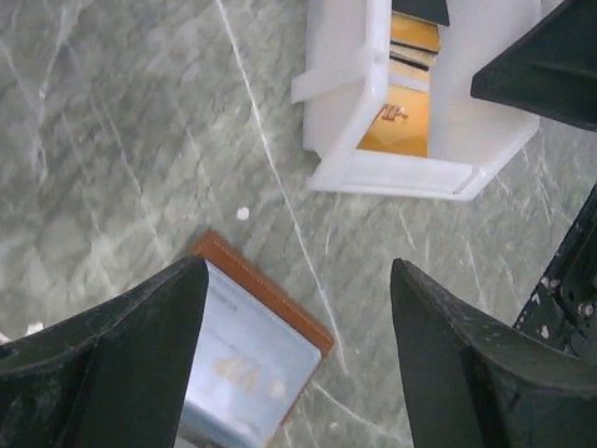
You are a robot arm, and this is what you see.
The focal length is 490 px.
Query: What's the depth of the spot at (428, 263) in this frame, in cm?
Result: 33.6 cm
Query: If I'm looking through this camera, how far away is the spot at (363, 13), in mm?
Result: 219 mm
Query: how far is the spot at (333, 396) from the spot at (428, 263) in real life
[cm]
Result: 10.9 cm
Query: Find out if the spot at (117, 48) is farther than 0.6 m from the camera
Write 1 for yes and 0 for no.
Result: 0
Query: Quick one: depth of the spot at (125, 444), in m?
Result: 0.095 m
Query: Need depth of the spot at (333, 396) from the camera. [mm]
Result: 299 mm
